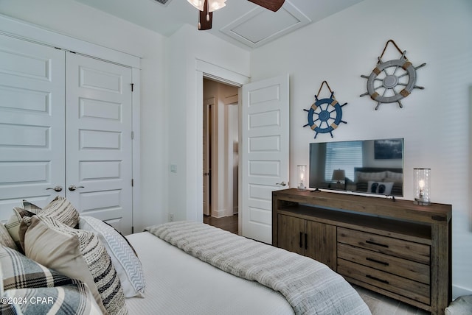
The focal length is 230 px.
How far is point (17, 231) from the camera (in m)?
1.00
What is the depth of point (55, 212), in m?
1.22
